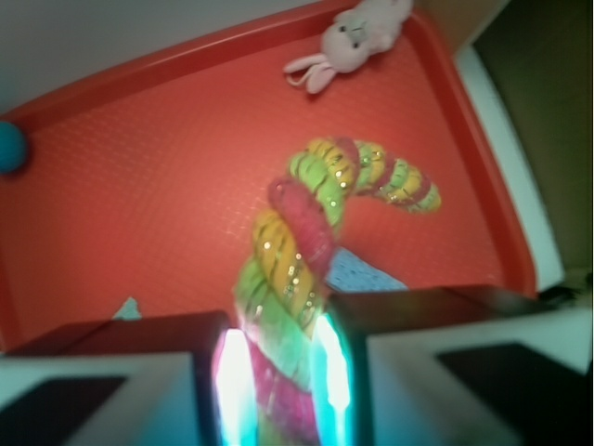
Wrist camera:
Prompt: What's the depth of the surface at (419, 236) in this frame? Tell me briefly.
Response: Depth: 23.1 centimetres.

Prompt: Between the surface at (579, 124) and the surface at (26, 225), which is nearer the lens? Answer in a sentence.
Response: The surface at (579, 124) is closer to the camera.

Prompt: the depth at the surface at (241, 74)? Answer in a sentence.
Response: I'd estimate 24.5 centimetres.

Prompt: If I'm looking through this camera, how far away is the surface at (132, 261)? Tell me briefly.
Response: 22.9 centimetres or so.

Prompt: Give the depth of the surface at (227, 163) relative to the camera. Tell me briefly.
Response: About 23.7 centimetres from the camera.

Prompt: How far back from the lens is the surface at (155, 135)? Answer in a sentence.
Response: It's 24.0 centimetres away.

